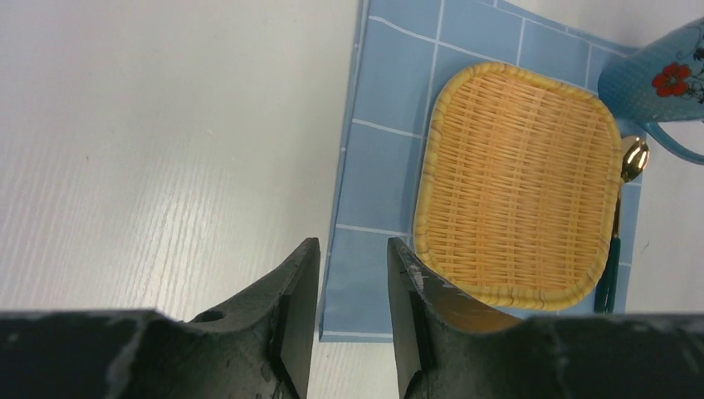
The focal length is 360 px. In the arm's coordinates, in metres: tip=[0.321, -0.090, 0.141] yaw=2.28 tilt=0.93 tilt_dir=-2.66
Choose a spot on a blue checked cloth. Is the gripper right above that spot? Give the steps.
Blue checked cloth: pixel (378, 166)
Where the gripper would land: (305, 228)
Gap right in the image ~ 0.057 m
Gap up in the image ~ 0.048 m
Image right, in the arm's axes = (cos(yaw), sin(yaw)) = (cos(2.28), sin(2.28)) = (-0.651, 0.759)
Image up, in the arm's axes = (-sin(yaw), cos(yaw)) = (-0.759, -0.651)
Move = gap right * image right + gap up * image up = 0.057 * (-0.651, 0.759) + 0.048 * (-0.759, -0.651) = (-0.074, 0.012) m
Target = tip + move = (0.321, -0.090) + (-0.074, 0.012) = (0.247, -0.078) m
Distance to move = sqrt((-0.074)**2 + 0.012**2) = 0.075 m
Lined up (within 0.02 m)? 0.075 >= 0.02, so no
